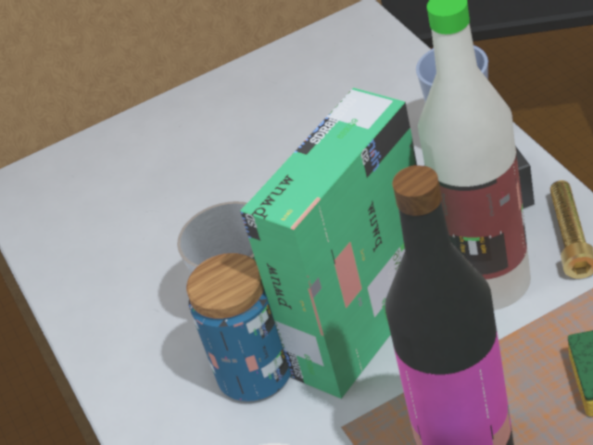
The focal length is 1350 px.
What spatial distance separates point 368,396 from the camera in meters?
1.14

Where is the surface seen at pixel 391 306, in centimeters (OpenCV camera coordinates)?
(6.6, 5.9, 94.1)

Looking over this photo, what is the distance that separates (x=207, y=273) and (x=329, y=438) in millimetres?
170

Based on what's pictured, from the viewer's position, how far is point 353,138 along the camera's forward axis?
3.513ft

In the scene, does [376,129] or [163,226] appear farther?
[163,226]

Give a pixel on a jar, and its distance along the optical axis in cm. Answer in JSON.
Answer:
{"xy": [237, 327], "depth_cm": 109.4}

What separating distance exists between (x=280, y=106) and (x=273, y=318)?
393 mm

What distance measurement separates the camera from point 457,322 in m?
0.92

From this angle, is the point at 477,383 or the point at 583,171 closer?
the point at 477,383

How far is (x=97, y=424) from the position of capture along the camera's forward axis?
118.1 centimetres

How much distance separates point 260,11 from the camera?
1.51 metres

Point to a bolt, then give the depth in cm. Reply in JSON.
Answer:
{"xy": [573, 235], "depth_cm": 119.6}

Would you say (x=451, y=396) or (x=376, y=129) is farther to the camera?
(x=376, y=129)

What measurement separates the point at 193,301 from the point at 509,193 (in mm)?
273

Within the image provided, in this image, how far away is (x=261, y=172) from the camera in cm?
138.2

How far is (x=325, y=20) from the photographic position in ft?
5.11

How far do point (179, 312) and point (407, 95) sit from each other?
14.04 inches

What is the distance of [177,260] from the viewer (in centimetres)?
131.3

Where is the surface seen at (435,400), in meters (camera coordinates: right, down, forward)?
(0.100, 0.128, 0.970)

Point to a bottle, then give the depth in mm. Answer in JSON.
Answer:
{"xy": [474, 158], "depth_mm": 1063}
